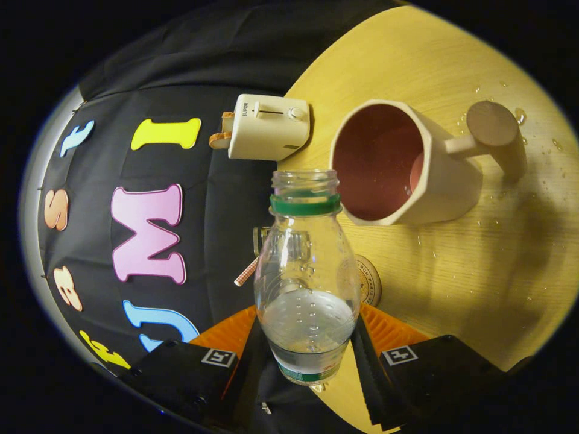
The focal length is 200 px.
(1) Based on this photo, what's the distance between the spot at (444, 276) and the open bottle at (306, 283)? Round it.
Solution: Approximately 0.14 meters.
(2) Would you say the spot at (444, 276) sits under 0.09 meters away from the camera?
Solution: no
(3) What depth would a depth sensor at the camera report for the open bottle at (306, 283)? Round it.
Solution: Close to 0.09 meters.
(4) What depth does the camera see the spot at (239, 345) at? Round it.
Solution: Estimated at 0.08 meters.
